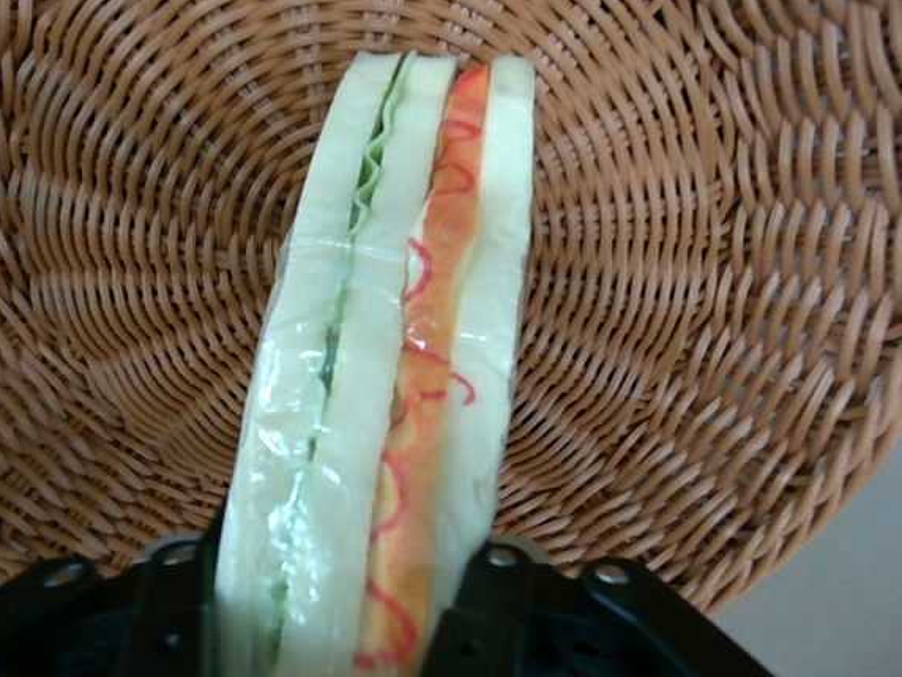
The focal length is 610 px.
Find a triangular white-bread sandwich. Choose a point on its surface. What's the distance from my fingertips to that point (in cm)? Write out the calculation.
Where the fingertips would meet: pixel (356, 502), depth ≈ 16.3 cm
Triangular white-bread sandwich: pixel (360, 510), depth ≈ 10.4 cm
Ahead = object depth − fingertip depth = 10.4 − 16.3 = -5.9 cm
Right of the fingertips ≈ 0.5 cm
Down from the fingertips ≈ -1.8 cm
Total distance = √(ahead² + right² + down²) = √((-5.9)² + 0.5² + (-1.8)²) = 6.2 cm
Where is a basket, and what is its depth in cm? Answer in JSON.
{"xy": [115, 84], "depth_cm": 17.0}
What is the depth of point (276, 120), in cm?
17.4
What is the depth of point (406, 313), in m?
0.117
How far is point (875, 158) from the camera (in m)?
0.146
